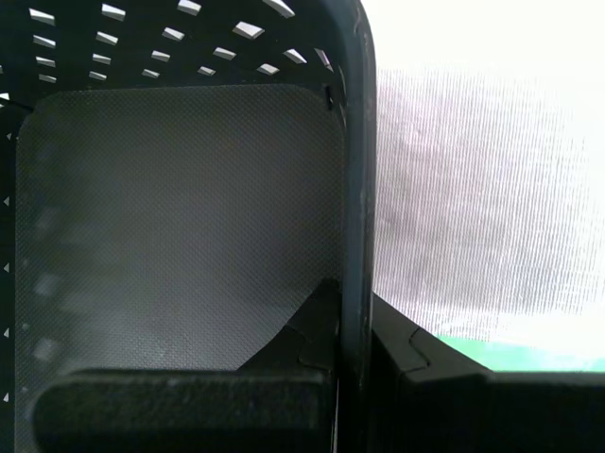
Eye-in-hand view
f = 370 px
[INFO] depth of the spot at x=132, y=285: 14.5cm
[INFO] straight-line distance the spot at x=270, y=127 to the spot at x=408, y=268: 6.7cm
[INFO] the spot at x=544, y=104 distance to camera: 10.9cm
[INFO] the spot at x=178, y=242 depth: 13.8cm
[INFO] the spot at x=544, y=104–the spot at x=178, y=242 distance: 13.1cm
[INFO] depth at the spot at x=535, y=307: 11.2cm
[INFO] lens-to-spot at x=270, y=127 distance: 12.7cm
